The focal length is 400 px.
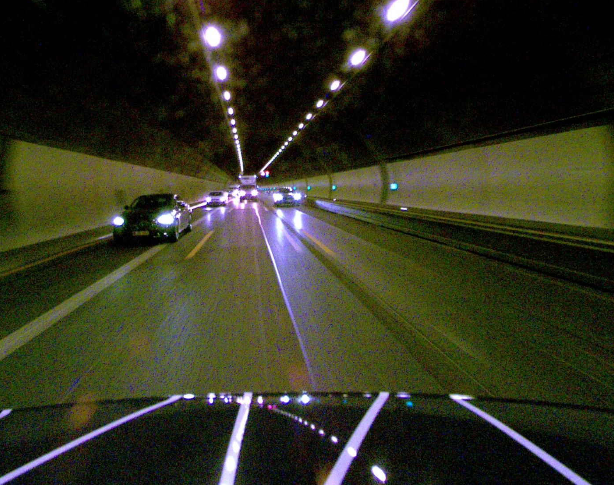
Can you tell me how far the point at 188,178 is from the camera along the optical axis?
4060 cm

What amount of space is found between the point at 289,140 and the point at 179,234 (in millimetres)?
40739

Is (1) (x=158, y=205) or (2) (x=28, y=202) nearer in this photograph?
(2) (x=28, y=202)

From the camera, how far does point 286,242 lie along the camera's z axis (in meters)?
12.1

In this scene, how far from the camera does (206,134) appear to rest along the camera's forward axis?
33346 mm

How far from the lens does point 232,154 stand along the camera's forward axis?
206 feet

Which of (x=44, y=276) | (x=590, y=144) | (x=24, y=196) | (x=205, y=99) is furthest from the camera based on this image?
(x=205, y=99)

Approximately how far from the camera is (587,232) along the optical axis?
1266cm

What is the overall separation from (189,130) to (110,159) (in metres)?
11.5

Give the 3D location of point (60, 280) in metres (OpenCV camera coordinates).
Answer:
(-4.81, 0.76, 7.36)

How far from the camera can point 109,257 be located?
10003mm

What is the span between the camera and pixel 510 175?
17.0 meters

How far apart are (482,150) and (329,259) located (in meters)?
12.1

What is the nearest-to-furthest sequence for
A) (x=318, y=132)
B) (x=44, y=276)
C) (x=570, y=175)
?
(x=44, y=276) → (x=570, y=175) → (x=318, y=132)

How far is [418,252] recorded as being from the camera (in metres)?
10.3

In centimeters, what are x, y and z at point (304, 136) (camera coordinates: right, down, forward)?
(-50, -1164, 4346)

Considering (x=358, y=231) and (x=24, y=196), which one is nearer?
(x=24, y=196)

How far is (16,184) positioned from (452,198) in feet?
62.5

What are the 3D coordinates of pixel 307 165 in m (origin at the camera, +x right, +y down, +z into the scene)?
(-0.38, -12.03, 62.60)

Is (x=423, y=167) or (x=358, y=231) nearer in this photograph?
(x=358, y=231)

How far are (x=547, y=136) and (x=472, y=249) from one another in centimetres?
768

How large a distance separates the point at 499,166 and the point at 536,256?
1139 cm

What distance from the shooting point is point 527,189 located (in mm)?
16099
